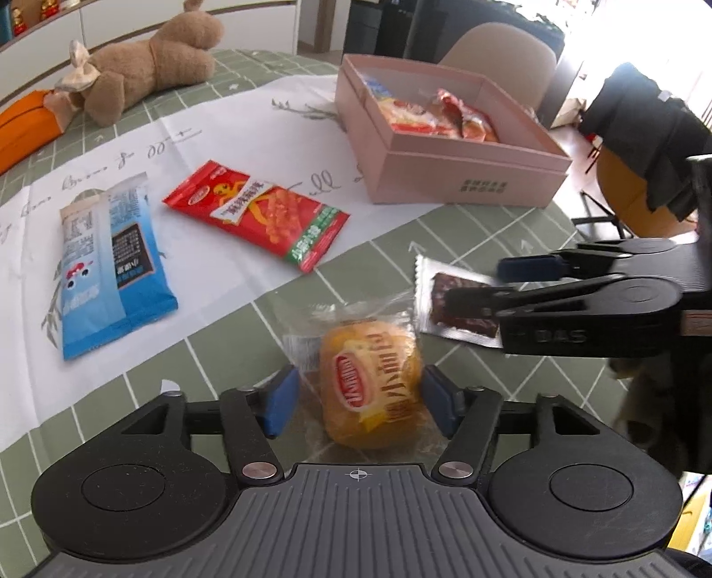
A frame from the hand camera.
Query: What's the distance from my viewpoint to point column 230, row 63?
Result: Approximately 41.6 centimetres.
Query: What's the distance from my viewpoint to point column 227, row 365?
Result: Approximately 17.4 centimetres.
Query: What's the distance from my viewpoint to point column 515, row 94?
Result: Approximately 73.0 centimetres.
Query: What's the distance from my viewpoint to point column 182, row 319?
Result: Approximately 18.4 centimetres.
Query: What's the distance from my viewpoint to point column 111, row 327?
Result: Approximately 16.6 centimetres.
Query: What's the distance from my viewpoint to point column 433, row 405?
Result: Approximately 11.4 centimetres.
